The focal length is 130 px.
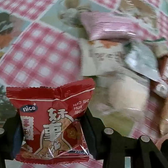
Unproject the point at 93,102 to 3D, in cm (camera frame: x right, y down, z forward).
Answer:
(1.4, 2.6, 18.9)

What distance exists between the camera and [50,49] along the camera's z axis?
199 millimetres

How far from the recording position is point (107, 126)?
7.33 inches

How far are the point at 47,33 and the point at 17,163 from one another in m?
0.22

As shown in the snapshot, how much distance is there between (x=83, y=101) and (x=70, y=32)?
0.524ft

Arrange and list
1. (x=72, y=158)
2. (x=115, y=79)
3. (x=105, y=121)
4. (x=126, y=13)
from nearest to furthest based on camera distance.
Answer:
(x=72, y=158), (x=115, y=79), (x=105, y=121), (x=126, y=13)

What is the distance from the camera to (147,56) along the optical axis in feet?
0.60

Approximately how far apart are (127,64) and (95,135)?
0.431 ft

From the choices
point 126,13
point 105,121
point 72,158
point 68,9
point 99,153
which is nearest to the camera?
point 99,153

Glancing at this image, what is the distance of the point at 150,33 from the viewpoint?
25.6 centimetres

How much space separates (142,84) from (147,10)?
0.24 metres

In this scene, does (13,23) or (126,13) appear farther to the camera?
(126,13)

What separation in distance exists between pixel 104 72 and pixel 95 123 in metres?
0.11

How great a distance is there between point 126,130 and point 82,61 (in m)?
0.13

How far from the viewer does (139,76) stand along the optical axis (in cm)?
17.4

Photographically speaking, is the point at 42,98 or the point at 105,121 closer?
the point at 42,98

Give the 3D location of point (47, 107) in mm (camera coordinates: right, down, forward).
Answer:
(-25, 17, 87)

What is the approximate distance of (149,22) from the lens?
0.27 m

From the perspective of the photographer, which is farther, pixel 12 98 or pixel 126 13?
pixel 126 13

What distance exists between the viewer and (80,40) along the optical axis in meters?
0.20

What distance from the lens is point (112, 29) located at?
7.72 inches

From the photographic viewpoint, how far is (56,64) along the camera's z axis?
0.639 ft

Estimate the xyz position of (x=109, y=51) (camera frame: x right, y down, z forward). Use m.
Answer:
(0.041, -0.049, 0.197)
